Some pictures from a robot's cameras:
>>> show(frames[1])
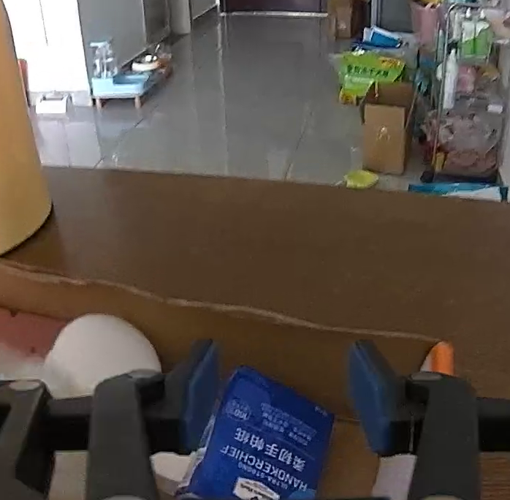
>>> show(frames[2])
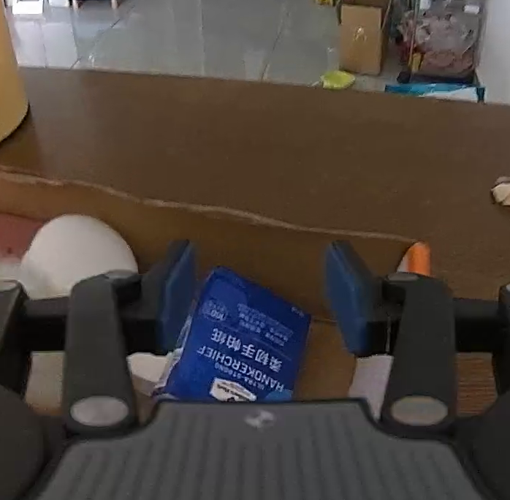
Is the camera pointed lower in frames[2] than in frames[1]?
yes

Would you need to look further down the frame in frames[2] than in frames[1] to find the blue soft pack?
no

